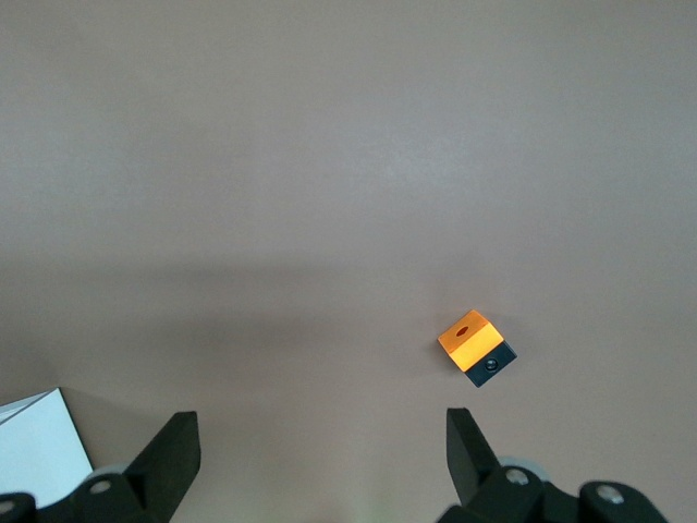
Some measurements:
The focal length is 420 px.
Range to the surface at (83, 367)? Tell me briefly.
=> Roughly 641mm from the viewpoint.
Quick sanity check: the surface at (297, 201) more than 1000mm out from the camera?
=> no
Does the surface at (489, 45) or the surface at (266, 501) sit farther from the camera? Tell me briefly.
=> It would be the surface at (266, 501).
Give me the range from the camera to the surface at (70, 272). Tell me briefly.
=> About 620mm from the camera.
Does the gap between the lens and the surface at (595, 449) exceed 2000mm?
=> no
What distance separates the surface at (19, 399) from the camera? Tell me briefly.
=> Somewhere near 644mm.
